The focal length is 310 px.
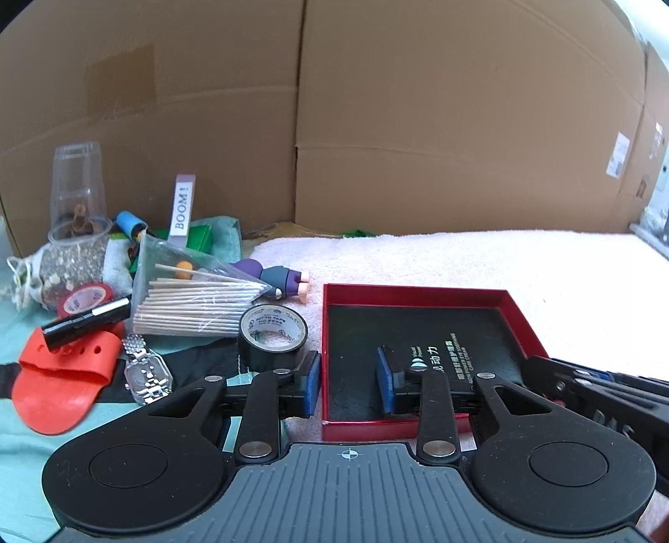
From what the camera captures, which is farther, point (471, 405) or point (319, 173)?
point (319, 173)

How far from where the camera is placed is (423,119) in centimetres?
26.0

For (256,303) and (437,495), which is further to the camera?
(256,303)

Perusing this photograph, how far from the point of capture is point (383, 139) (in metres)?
0.27

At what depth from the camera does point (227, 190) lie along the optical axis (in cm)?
25.8

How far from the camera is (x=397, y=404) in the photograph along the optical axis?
3.59 inches

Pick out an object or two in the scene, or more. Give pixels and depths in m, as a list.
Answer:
- silver wristwatch (146,376): 0.138 m
- black tape roll (273,334): 0.160 m
- black floor (418,327): 0.159 m

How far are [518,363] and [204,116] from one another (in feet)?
0.92

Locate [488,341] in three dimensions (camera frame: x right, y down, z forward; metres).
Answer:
(0.077, 0.031, 0.155)

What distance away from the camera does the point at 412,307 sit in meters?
0.17

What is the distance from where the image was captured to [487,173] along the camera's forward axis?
0.31m

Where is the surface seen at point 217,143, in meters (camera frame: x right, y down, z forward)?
(-0.108, -0.118, 0.230)

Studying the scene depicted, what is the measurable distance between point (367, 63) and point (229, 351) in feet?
0.80

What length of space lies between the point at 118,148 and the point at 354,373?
0.853 ft

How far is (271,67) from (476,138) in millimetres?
212

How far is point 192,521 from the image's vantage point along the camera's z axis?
0.127 feet

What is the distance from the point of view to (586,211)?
1.294ft

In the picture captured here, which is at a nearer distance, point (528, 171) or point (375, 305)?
point (375, 305)
